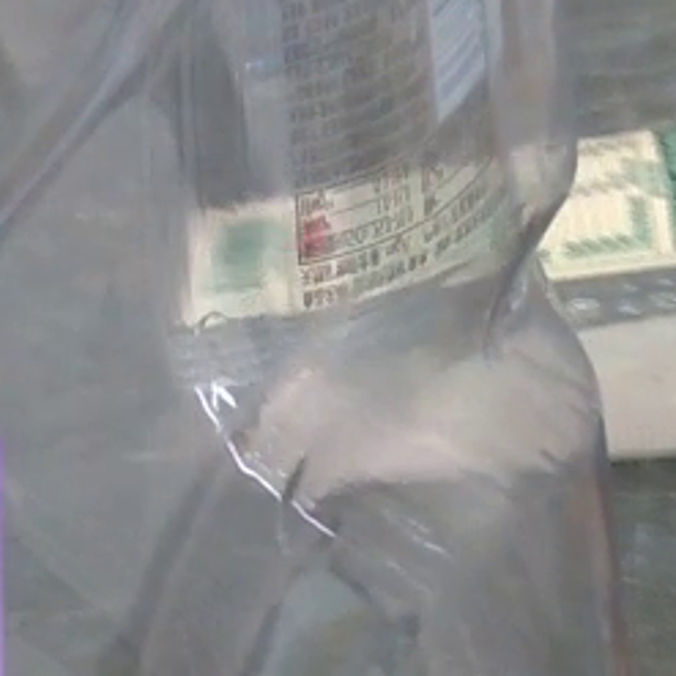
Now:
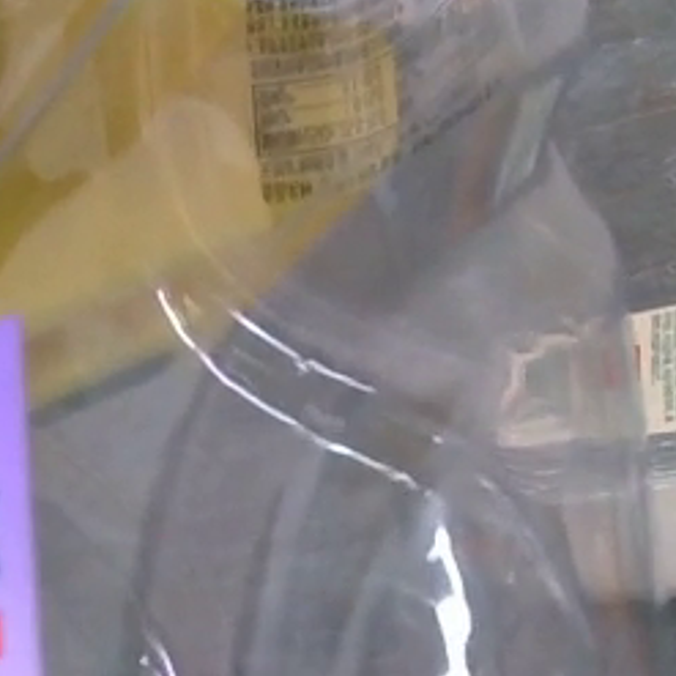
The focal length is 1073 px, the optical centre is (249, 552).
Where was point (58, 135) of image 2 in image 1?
moved
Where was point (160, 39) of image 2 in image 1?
moved
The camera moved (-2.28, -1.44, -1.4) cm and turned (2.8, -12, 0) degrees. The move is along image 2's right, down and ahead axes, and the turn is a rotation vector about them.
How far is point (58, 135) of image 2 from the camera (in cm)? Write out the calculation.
Match in image 1: it moved, so can't triangulate
Depth by eye ≈ 11.1 cm
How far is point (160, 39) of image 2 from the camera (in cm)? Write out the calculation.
Match in image 1: it moved, so can't triangulate
Depth by eye ≈ 11.8 cm
